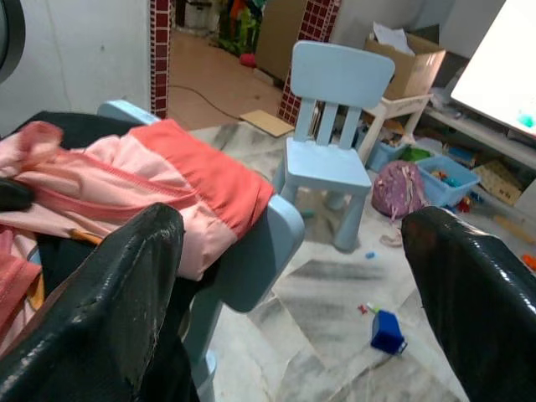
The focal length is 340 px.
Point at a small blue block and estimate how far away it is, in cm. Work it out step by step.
Position in the image: (388, 339)
Endpoints: (383, 350), (395, 315)
Span in the image = √((395 − 383)² + (350 − 315)²) = 37 px
Actual span ≈ 11.0 cm
Distance from the camera = focal length × actual span / span in the image = 340 × 11.0 / 37 = 101.1 cm
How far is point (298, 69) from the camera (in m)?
1.24
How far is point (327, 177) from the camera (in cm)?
117.4
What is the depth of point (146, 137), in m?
0.39
